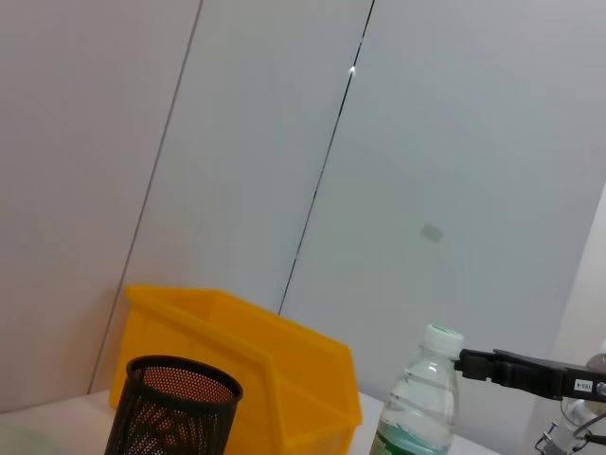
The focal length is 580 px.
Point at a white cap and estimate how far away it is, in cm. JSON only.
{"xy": [442, 340], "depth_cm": 50.4}
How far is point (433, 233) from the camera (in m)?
0.885
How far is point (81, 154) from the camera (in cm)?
49.6
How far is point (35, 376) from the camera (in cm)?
52.1
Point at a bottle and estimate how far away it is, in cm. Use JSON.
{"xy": [419, 412], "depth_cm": 48.6}
